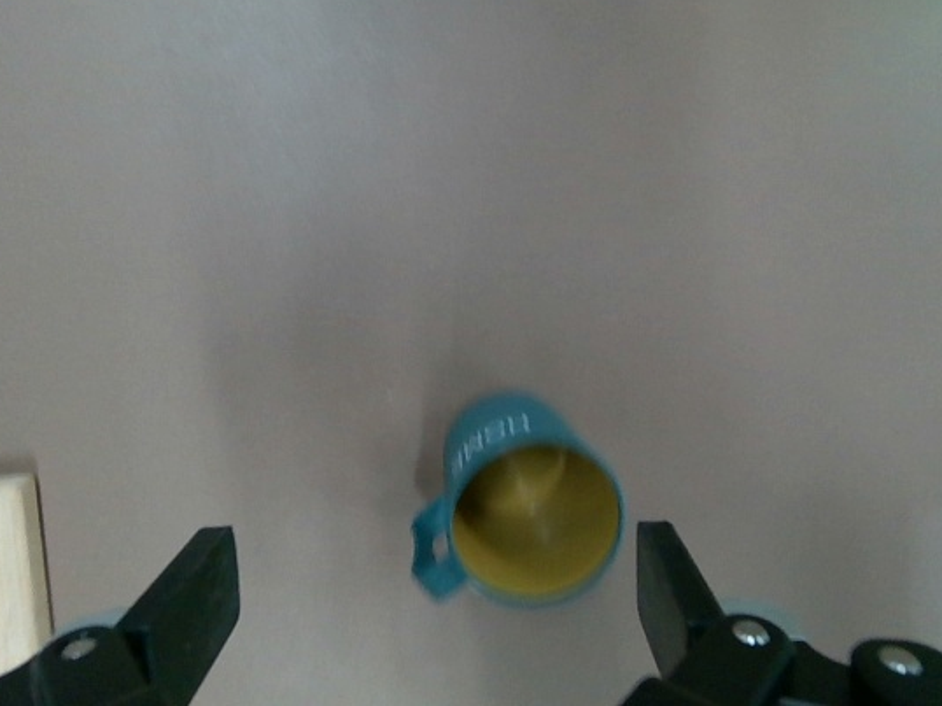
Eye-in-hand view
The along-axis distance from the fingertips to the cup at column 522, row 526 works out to 0.196 metres.
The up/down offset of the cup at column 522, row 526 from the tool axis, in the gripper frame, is 0.094 metres down.
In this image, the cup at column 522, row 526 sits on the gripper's right.
